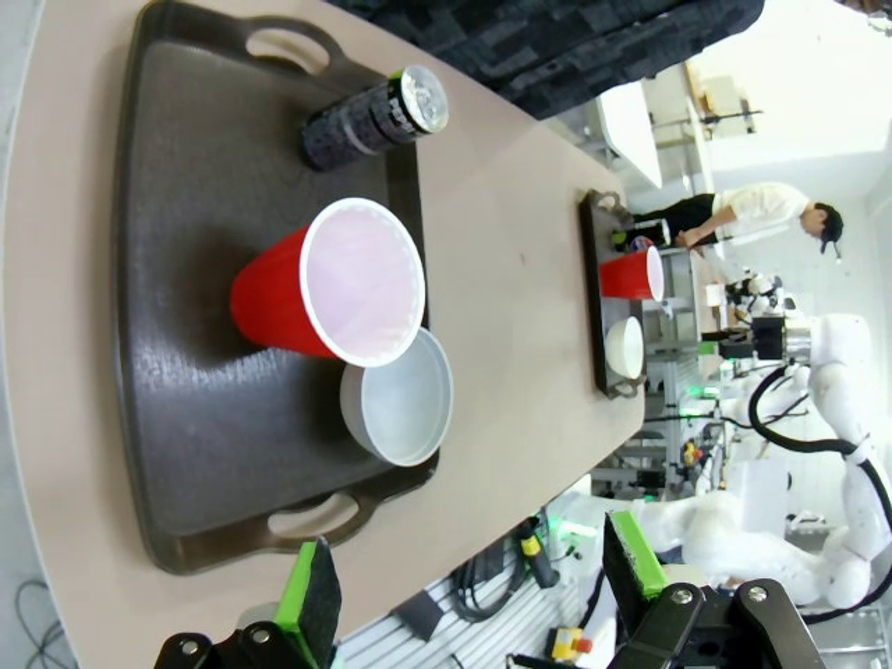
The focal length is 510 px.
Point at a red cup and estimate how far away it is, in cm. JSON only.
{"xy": [331, 297], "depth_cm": 34.9}
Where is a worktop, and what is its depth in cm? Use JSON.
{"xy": [516, 291], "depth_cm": 68.3}
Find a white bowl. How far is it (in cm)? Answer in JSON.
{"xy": [400, 399], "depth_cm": 44.7}
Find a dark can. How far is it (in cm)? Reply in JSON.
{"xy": [372, 121], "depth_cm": 36.6}
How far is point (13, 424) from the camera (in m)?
0.215
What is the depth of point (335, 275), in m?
0.343
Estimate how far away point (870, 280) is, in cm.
305.6
